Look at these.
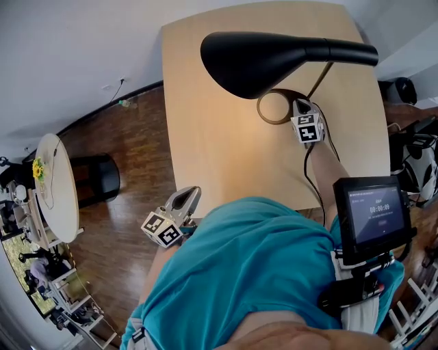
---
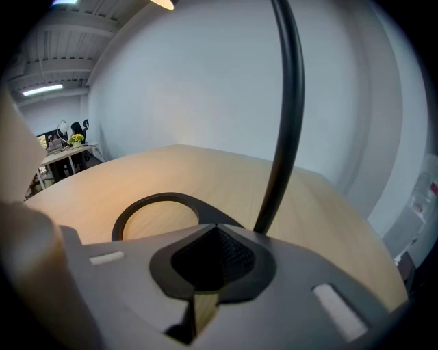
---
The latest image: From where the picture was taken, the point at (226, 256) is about 82 millimetres away.
